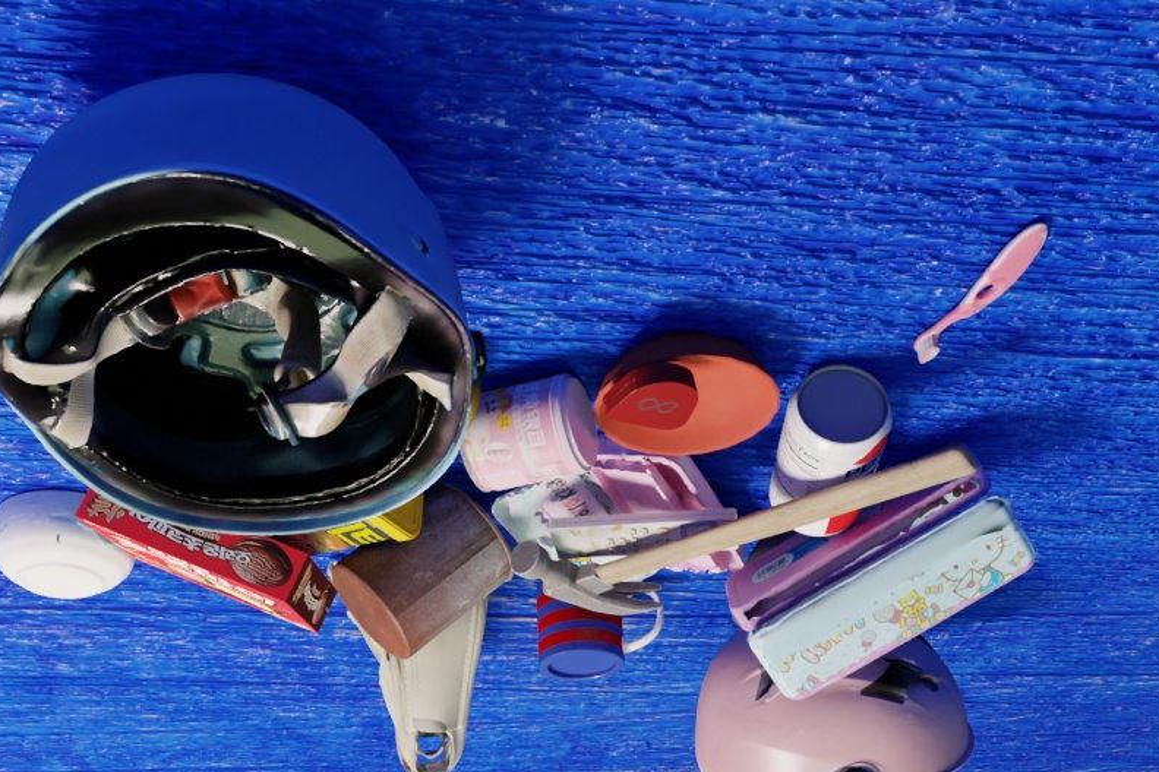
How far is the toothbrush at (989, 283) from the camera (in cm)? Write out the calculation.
Edge pixels: (1048, 224), (918, 360)
Physical size across the view ~ 11.6 cm
Apparent size = sqrt((1048 - 918)**2 + (360 - 224)**2) = 188 px
Focal length ~ 1340 px
Depth = focal length * physical size / apparent size = 1340 * 11.6 / 188 = 82.7 cm
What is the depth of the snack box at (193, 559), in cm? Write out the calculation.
Edge pixels: (82, 496), (332, 600)
Physical size across the view ~ 19.3 cm
Apparent size = sqrt((332 - 82)**2 + (600 - 496)**2) = 271 px
Depth = focal length * physical size / apparent size = 1340 * 19.3 / 271 = 95.4 cm
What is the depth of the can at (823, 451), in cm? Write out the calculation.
Edge pixels: (858, 368), (797, 531)
Physical size across the view ~ 12.2 cm
Apparent size = sqrt((858 - 797)**2 + (531 - 368)**2) = 174 px
Depth = focal length * physical size / apparent size = 1340 * 12.2 / 174 = 94.0 cm
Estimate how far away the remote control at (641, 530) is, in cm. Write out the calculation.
Edge pixels: (548, 533), (734, 518)
Physical size across the view ~ 13.7 cm
Apparent size = sqrt((734 - 548)**2 + (533 - 518)**2) = 187 px
Depth = focal length * physical size / apparent size = 1340 * 13.7 / 187 = 98.2 cm
